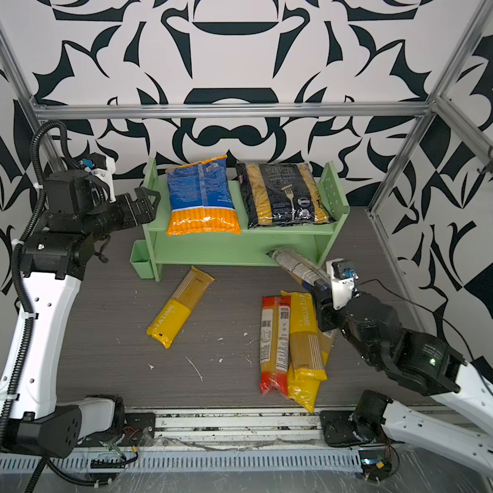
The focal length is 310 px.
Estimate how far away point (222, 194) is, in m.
0.81
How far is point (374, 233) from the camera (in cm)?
119.1
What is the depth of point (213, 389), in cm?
81.2
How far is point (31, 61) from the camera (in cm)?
85.5
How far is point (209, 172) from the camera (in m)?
0.88
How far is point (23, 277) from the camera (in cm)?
42.7
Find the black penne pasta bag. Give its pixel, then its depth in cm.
(275, 194), 80.9 cm
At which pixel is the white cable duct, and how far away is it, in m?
(215, 461), 0.713 m
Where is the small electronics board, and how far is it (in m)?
(376, 464), 0.713 m
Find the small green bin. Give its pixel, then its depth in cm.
(143, 263), 95.2 cm
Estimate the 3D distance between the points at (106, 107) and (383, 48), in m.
0.80
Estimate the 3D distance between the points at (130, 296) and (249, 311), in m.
0.38
